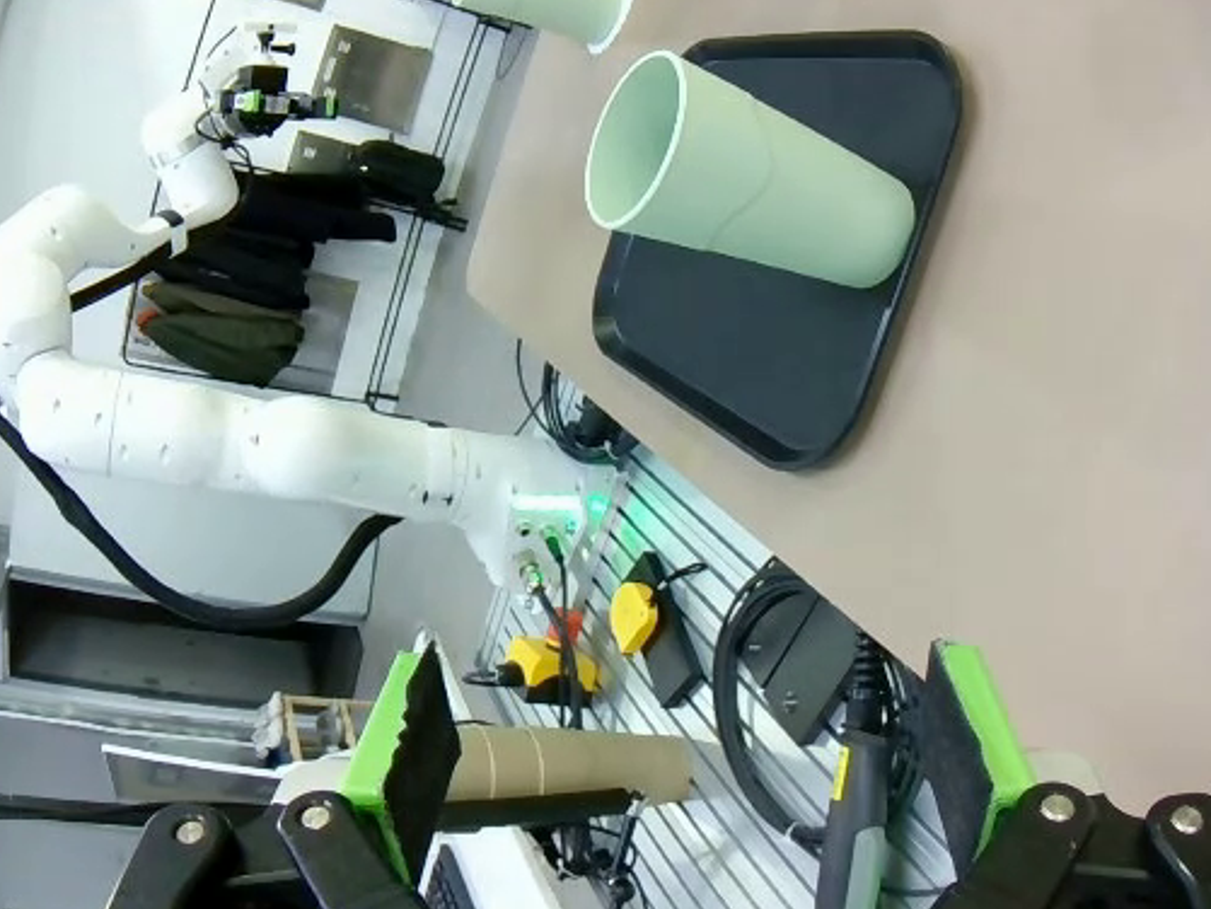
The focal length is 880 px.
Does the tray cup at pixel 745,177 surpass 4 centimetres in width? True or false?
True
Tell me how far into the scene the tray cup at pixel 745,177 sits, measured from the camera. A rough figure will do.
Looks like 0.37 metres.
